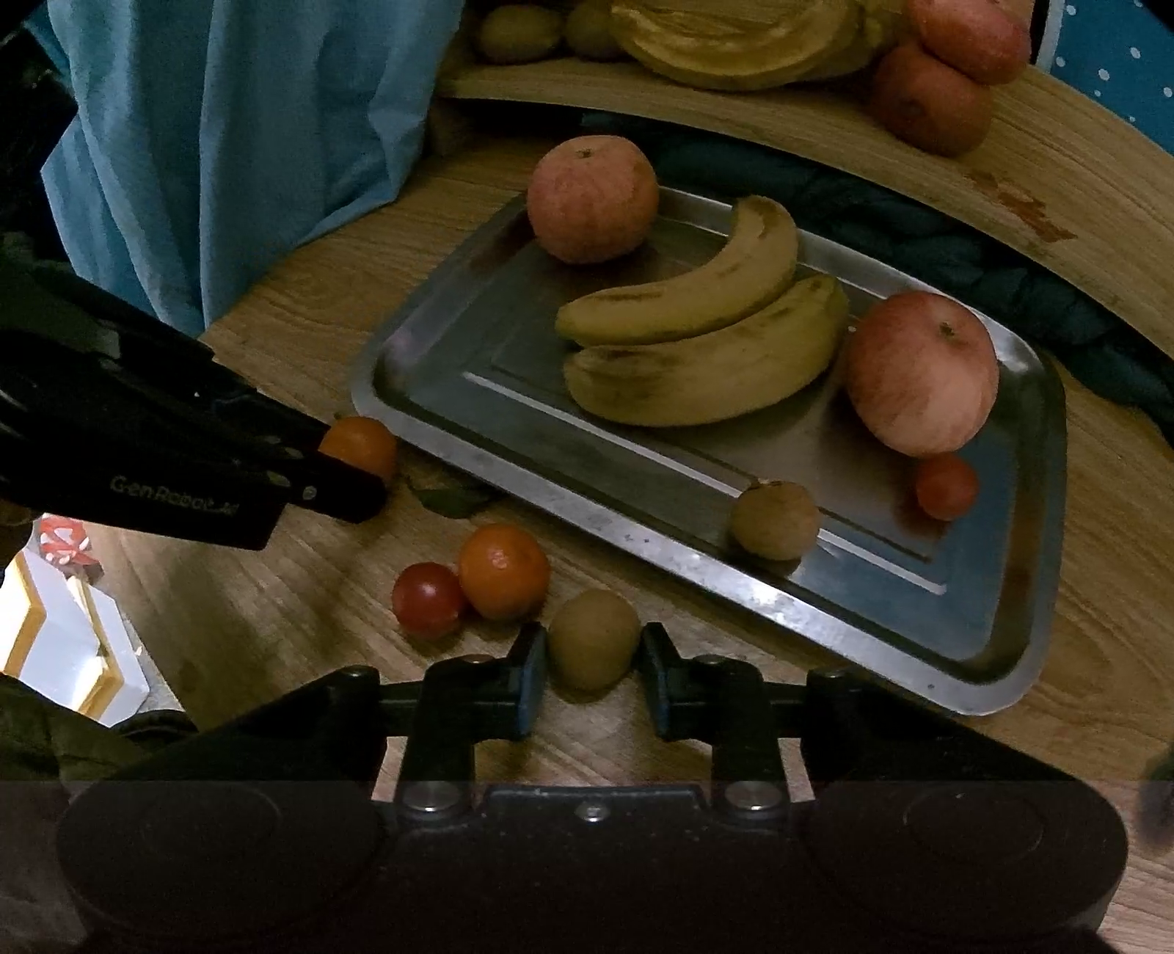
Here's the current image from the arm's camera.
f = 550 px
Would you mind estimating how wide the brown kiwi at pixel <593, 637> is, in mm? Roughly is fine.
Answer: 24 mm
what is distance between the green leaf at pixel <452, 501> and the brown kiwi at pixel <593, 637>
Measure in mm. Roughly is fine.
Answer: That's roughly 86 mm.
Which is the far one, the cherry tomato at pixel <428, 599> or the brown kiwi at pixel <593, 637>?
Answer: The cherry tomato, by depth.
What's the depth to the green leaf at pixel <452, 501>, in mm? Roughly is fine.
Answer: 202 mm.
